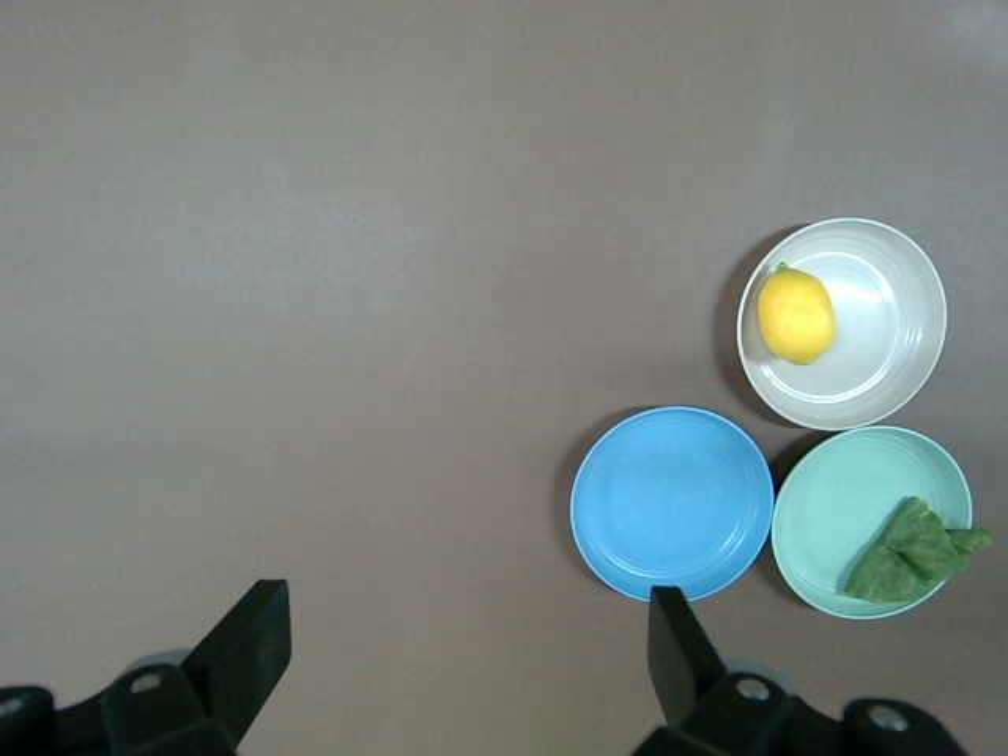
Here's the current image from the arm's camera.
**Question:** Suppose a camera move to centre the mint green plate located at 838,496 is too small. Which side of centre will the mint green plate located at 838,496 still be on, left or right?
**Answer:** right

**Question:** Which half of the picture would contain the lemon, right or left, after a flip that keeps the top and bottom edges where they are?
**Answer:** left

**Question:** Should a centred tool travel away from or towards the right side of the frame to grab the lemon?
**Answer:** towards

